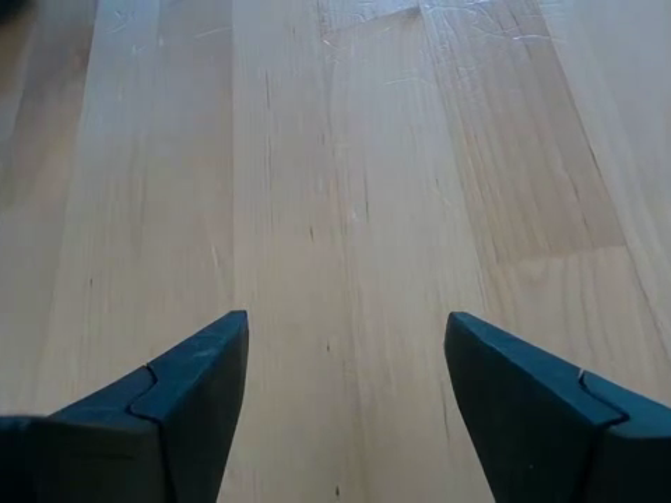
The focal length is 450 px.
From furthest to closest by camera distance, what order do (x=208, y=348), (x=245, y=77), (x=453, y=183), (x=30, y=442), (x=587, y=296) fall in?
1. (x=245, y=77)
2. (x=453, y=183)
3. (x=587, y=296)
4. (x=208, y=348)
5. (x=30, y=442)

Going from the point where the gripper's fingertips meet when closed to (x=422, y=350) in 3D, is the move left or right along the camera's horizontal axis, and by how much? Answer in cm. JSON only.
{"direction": "right", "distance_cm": 2.6}

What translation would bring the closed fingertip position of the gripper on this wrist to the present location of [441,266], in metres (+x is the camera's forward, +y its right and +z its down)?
(0.055, 0.034, -0.015)

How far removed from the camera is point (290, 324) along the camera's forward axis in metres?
0.17

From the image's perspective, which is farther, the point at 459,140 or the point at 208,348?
the point at 459,140

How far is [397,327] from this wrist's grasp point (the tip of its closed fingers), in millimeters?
54

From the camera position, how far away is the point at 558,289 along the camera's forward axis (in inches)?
6.00

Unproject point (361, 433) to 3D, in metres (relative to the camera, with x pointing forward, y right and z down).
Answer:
(0.151, 0.008, 0.061)

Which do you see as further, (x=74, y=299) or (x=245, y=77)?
(x=245, y=77)

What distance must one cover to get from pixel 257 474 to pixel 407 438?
5.3 cm

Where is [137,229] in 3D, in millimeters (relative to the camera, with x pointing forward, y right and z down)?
(206, -92, -10)

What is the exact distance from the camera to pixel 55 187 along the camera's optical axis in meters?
0.23

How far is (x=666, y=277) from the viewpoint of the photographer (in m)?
0.15

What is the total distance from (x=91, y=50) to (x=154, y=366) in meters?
0.26

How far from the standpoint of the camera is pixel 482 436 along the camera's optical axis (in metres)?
0.09

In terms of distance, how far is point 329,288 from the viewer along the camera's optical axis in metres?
0.17

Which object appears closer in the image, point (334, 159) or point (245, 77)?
point (334, 159)

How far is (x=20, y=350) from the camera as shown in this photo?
0.20m

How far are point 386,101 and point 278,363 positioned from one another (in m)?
0.12

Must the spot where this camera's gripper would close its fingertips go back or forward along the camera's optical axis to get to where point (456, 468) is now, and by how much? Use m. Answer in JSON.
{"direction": "forward", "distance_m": 0.031}

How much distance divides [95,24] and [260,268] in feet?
0.69

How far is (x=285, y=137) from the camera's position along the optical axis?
20.3 centimetres

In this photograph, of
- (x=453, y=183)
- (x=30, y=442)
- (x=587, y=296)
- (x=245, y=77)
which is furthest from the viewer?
(x=245, y=77)

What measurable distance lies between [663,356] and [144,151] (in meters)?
0.23

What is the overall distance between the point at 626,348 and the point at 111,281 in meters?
0.20

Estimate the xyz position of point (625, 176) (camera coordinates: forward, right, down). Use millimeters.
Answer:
(160, 99, -26)

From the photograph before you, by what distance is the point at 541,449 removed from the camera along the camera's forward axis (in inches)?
2.76
